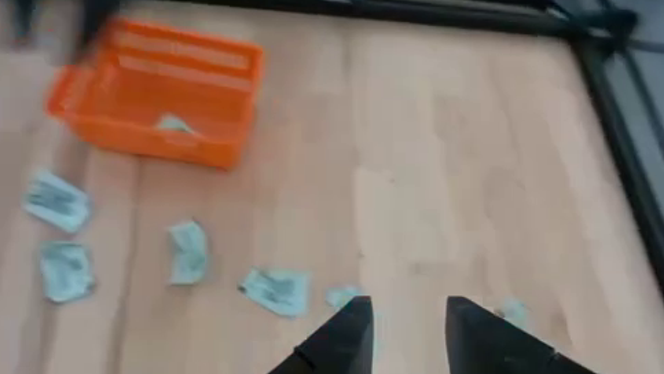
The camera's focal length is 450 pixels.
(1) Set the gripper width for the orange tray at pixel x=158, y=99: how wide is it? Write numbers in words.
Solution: fifteen centimetres
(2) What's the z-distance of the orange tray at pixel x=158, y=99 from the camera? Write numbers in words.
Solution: forty-two centimetres
